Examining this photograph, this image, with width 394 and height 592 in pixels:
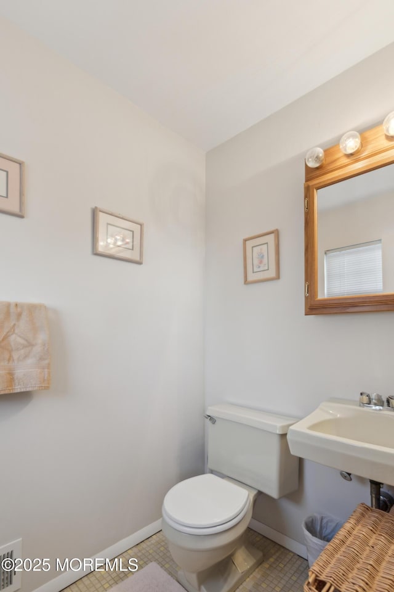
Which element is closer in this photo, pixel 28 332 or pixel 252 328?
pixel 28 332

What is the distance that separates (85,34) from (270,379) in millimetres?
1962

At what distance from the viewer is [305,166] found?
1.68 metres

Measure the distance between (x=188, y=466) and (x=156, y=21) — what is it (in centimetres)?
241

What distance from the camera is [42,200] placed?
144cm

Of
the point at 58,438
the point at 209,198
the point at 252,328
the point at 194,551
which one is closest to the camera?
the point at 194,551

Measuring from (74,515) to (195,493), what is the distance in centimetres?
59

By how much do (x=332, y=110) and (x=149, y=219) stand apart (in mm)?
1157

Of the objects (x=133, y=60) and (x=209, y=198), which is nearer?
(x=133, y=60)

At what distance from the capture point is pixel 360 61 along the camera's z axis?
4.99 feet

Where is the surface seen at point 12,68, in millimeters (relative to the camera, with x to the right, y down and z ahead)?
(-814, -999, 1354)

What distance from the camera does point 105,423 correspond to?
5.28 ft

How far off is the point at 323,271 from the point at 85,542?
177 cm

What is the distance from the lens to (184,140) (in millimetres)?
2156

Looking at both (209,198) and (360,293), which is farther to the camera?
(209,198)

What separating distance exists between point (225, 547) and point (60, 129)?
6.63 feet

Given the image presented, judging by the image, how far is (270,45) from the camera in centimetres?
146

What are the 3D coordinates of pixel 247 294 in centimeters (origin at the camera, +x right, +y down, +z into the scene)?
(32, -1, 195)

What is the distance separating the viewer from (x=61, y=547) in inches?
55.4

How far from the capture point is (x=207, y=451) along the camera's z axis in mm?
1979

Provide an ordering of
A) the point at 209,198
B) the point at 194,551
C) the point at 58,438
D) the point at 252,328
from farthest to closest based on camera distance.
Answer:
1. the point at 209,198
2. the point at 252,328
3. the point at 58,438
4. the point at 194,551

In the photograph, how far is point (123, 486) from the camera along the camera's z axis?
1.66 m

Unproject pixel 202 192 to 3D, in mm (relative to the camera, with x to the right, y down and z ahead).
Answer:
(43, -764, 2281)
